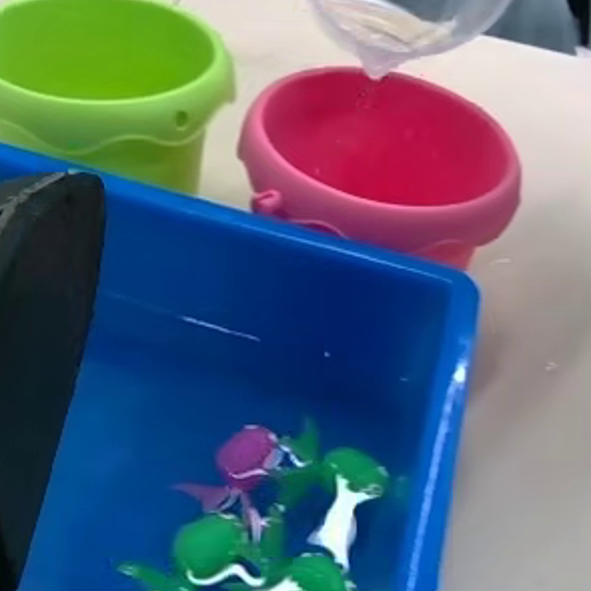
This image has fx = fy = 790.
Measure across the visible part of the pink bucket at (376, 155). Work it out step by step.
Physical span ≈ 11.0 cm
Endpoints: (248, 120), (520, 196)
Apparent span = √((520 − 248)² + (196 − 120)²) = 282 px
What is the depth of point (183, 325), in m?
0.312
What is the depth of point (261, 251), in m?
0.286
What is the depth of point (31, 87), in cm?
37.7
